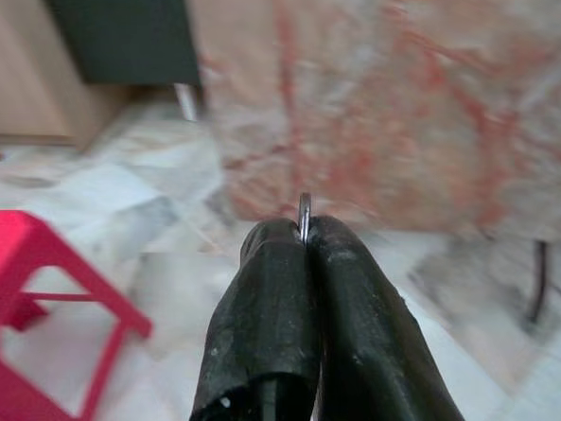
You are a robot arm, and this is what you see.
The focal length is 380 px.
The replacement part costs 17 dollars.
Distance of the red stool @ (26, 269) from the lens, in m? 0.570m
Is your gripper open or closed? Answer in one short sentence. My gripper is closed.
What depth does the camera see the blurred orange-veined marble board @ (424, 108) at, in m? 0.589m
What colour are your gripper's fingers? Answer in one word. Black
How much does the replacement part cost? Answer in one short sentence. The replacement part costs 17 dollars.
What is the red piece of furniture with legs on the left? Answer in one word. Stool
